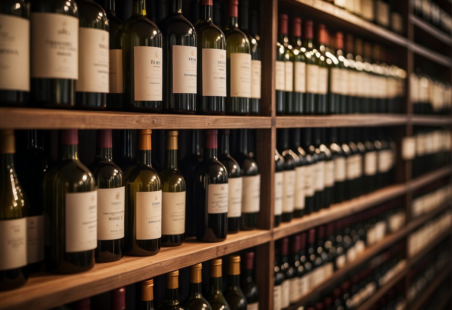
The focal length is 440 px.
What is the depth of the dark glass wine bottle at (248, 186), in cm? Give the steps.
Edge pixels: (243, 129), (253, 229)
Physical span: about 35.0 cm
Span in pixels = sqrt((253 - 243)^2 + (229 - 129)^2) = 100 px
Distance from the camera = focal length * physical span / span in pixels = 440 * 35.0 / 100 = 154.0 cm
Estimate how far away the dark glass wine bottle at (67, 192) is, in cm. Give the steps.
Edge pixels: (70, 129), (69, 274)
Physical span: about 31.9 cm
Span in pixels = sqrt((70 - 69)^2 + (274 - 129)^2) = 145 px
Distance from the camera = focal length * physical span / span in pixels = 440 * 31.9 / 145 = 96.8 cm
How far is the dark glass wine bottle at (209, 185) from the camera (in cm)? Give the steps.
Edge pixels: (211, 129), (211, 242)
Physical span: about 34.6 cm
Span in pixels = 242 - 129 = 113 px
Distance from the camera = focal length * physical span / span in pixels = 440 * 34.6 / 113 = 134.7 cm
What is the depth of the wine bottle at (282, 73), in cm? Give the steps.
Edge pixels: (282, 19), (280, 115)
Physical span: about 35.1 cm
Span in pixels = sqrt((282 - 280)^2 + (115 - 19)^2) = 96 px
Distance from the camera = focal length * physical span / span in pixels = 440 * 35.1 / 96 = 160.9 cm
